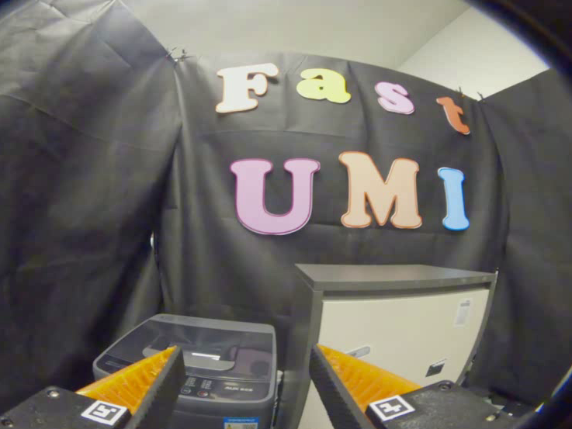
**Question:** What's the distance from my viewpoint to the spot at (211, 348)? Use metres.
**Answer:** It's 0.483 metres away.

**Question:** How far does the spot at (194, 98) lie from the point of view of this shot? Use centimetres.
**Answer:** I'd estimate 83.6 centimetres.

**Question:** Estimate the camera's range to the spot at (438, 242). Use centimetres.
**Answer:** The spot at (438, 242) sits about 79.3 centimetres away.

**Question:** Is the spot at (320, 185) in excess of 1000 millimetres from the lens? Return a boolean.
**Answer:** False

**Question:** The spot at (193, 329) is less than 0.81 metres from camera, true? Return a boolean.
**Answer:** True

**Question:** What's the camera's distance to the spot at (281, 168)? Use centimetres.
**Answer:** Close to 79.9 centimetres.

